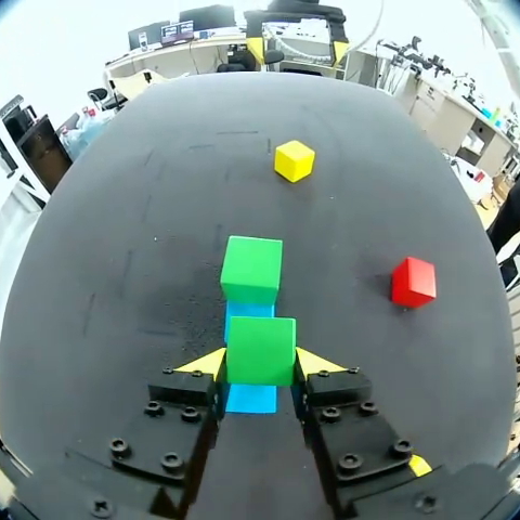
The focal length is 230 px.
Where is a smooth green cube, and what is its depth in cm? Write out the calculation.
Position in the image: (261, 348)
Edges: (225, 350), (296, 352)
Apparent size = √((296 - 225)² + (352 - 350)²) = 71 px
Real size ≈ 3.0 cm
Distance = focal length · real size / apparent size = 230 · 3.0 / 71 = 9.7 cm
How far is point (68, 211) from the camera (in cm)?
22.1
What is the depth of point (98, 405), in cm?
12.6
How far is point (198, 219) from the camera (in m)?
0.209
